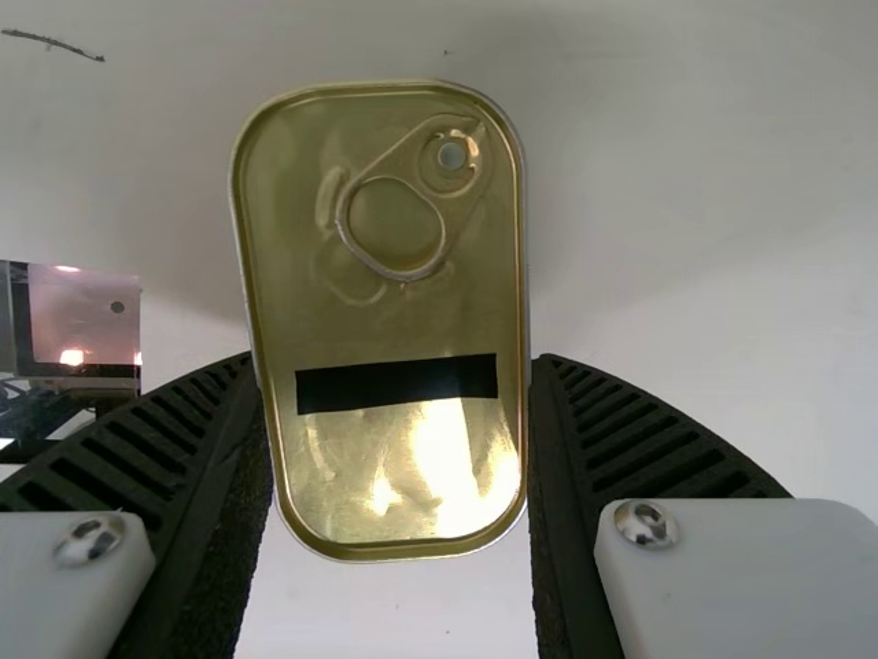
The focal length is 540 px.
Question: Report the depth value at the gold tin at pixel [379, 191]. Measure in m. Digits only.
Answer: 0.106

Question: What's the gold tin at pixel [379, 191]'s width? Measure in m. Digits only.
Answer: 0.057

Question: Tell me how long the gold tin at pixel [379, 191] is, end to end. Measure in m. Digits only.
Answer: 0.100

